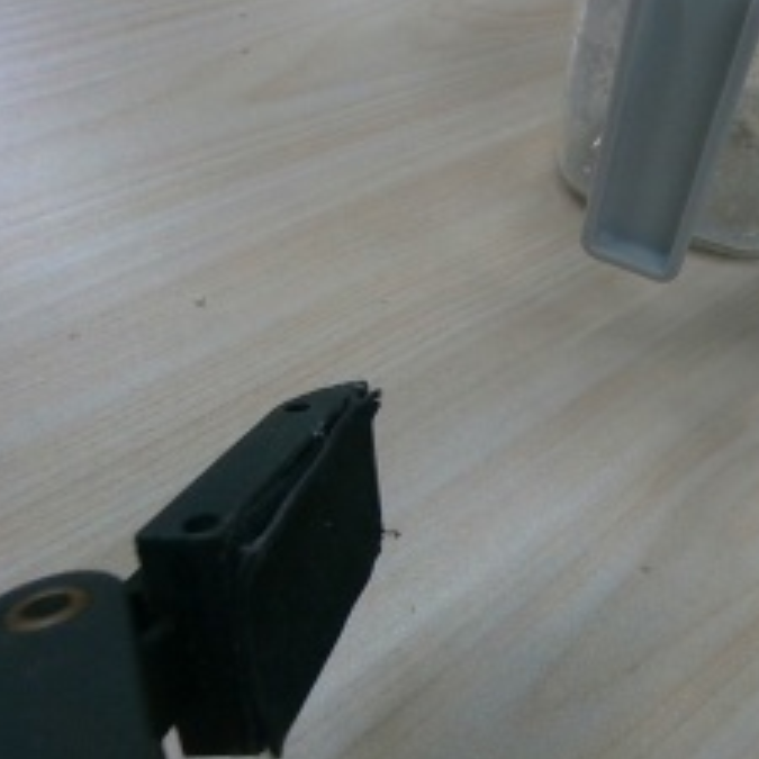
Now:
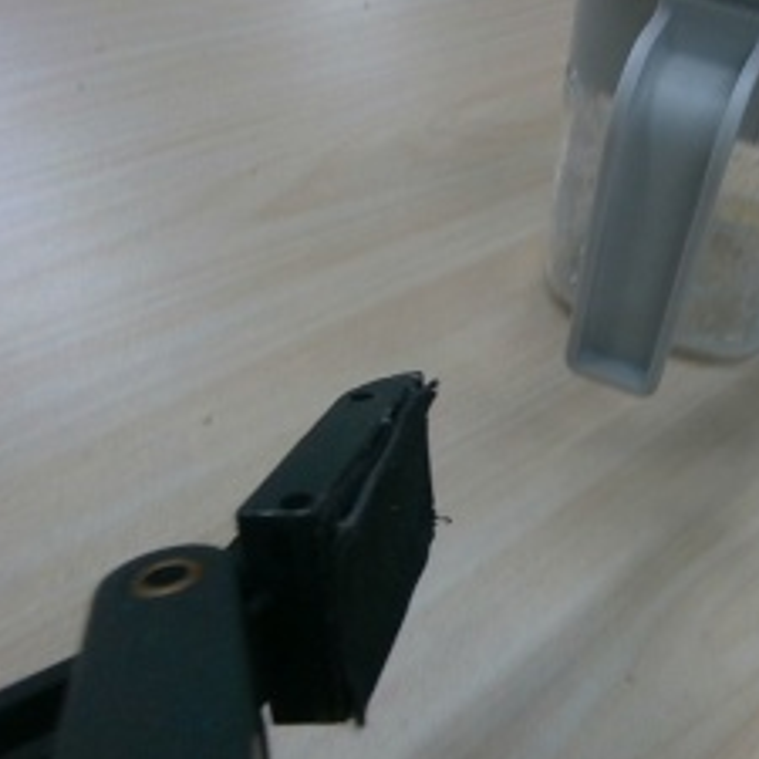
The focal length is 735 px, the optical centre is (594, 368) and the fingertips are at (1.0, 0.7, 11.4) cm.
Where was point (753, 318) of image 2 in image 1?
out of view
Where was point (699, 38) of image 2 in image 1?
out of view
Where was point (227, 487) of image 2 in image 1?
[222, 371]
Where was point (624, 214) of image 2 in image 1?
[650, 79]
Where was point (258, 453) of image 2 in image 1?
[254, 338]
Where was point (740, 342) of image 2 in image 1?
out of view
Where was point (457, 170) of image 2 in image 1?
[464, 56]
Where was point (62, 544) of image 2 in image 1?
[49, 424]
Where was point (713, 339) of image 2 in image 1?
[734, 234]
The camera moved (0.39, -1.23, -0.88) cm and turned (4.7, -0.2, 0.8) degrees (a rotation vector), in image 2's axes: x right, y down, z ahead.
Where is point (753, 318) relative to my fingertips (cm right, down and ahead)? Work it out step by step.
Same point in image 1: out of view, so can't triangulate
Depth ≈ 20.1 cm
Right of the camera = (x - centre x) · depth / focal length = (753 - 594) · 20.1 / 735 = 4.3 cm
Down from the camera = (y - centre y) · depth / focal length = (318 - 368) · 20.1 / 735 = -1.4 cm
From the fingertips = (right, down, depth) - fingertips = (4.3, -1.4, 20.1) - (1.0, 0.7, 11.4) = (3.3, -2.1, 8.7) cm
Between the fingers? no
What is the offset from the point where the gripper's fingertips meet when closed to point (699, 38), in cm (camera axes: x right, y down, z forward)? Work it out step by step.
Same point in image 1: out of view, so can't triangulate
Depth ≈ 13.7 cm
Right of the camera = (x - centre x) · depth / focal length = (699 - 594) · 13.7 / 735 = 2.0 cm
Down from the camera = (y - centre y) · depth / focal length = (38 - 368) · 13.7 / 735 = -6.2 cm
From the fingertips = (right, down, depth) - fingertips = (2.0, -6.2, 13.7) - (1.0, 0.7, 11.4) = (1.0, -6.9, 2.3) cm
Between the fingers? no
